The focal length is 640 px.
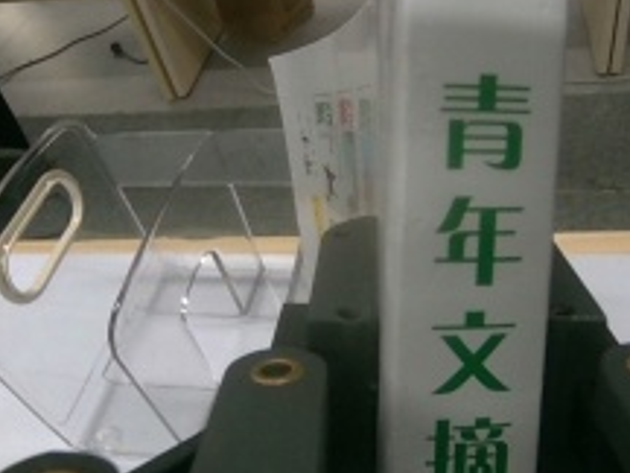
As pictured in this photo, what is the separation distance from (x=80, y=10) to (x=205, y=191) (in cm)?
230.6

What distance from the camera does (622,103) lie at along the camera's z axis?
1.489m

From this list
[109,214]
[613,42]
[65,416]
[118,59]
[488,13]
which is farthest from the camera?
[118,59]

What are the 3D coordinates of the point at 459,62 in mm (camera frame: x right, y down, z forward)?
(15, -18, 63)

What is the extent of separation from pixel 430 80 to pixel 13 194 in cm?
32.8

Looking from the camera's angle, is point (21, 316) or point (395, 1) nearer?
point (395, 1)

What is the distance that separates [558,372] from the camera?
0.254ft

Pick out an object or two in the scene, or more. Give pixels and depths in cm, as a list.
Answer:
- rack (91, 296): 40.9 cm

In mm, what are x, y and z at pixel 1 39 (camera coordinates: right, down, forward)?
(-1124, -713, 2377)

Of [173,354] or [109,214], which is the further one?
[109,214]

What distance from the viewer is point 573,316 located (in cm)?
7.7

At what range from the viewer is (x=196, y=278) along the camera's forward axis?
0.457 metres

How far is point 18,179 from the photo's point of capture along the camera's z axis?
1.134 ft

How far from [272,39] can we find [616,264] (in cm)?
174.9

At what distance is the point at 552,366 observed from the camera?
0.077 metres

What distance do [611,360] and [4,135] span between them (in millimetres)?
1734

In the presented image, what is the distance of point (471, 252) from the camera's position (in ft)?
0.224

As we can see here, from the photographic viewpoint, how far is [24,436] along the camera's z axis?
410 millimetres
